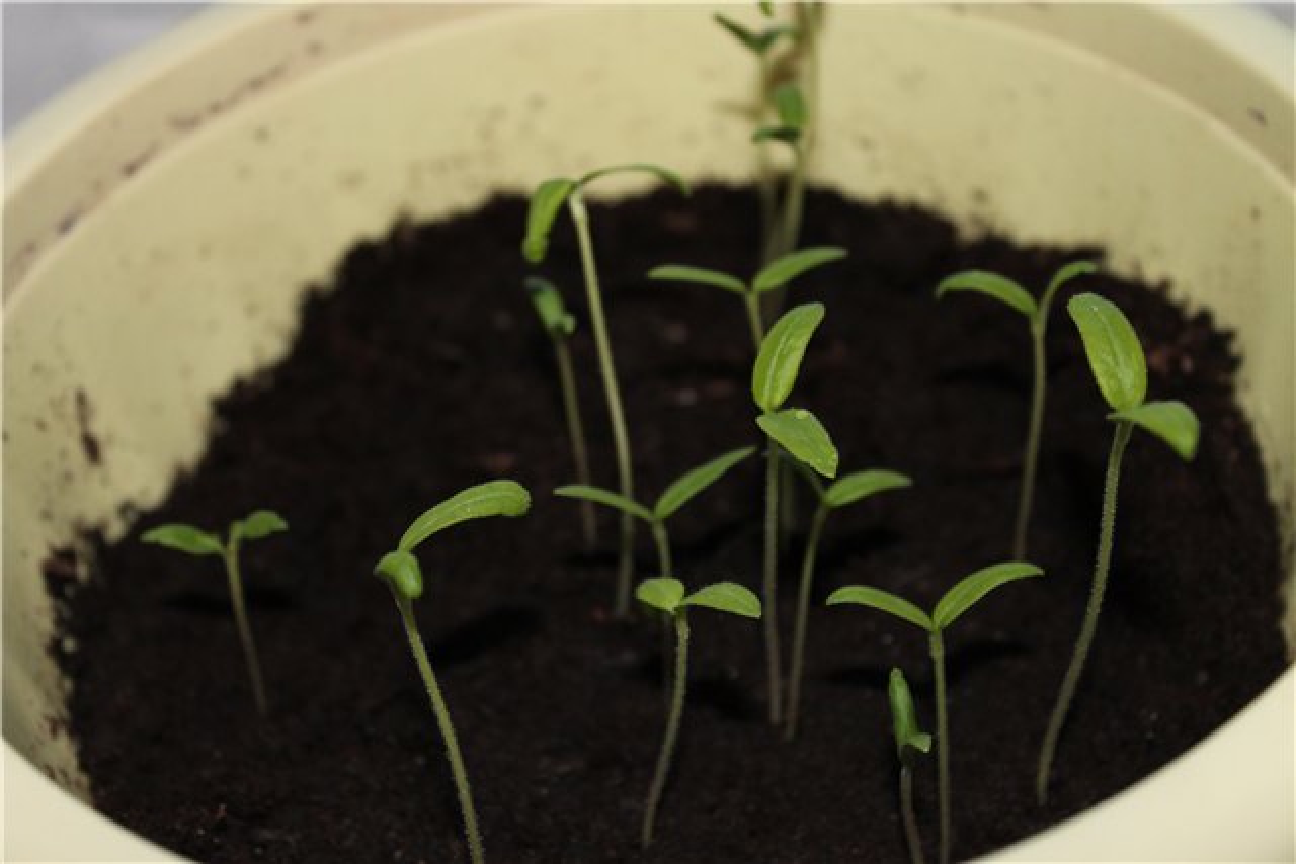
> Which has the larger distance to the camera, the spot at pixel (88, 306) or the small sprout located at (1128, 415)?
the spot at pixel (88, 306)
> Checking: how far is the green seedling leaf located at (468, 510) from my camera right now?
34.0 cm
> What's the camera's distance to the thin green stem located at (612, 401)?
41.7 cm
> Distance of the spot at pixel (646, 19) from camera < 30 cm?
nope
